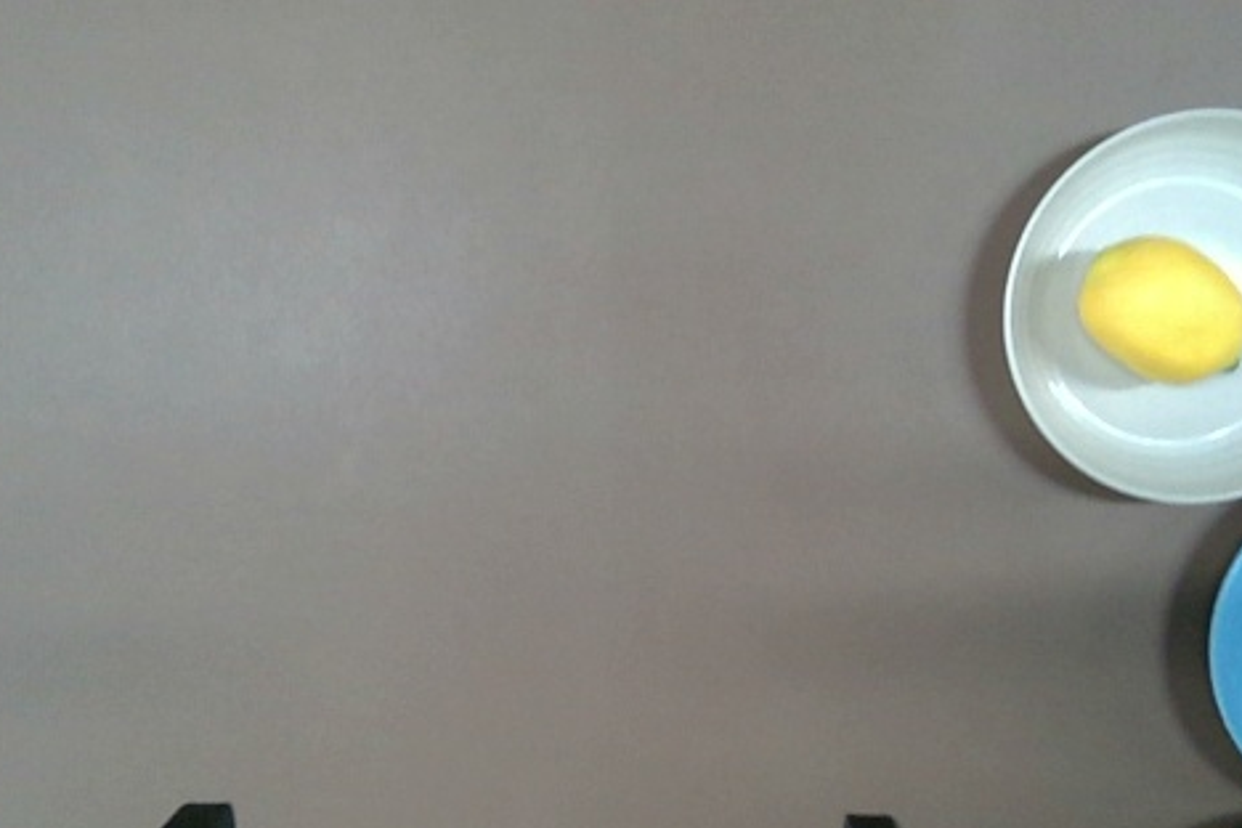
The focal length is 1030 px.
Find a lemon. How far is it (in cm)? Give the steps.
Location: (1161, 306)
Opposite edges: (1093, 259), (1236, 361)
Size in pixels = √((1236 - 1093)² + (361 - 259)²) = 176 px
Physical size ≈ 8.2 cm
Distance = focal length · physical size / size in pixels = 1030 · 8.2 / 176 = 48.0 cm
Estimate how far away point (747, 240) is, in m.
0.548
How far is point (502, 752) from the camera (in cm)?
58.3
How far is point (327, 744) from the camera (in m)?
0.586
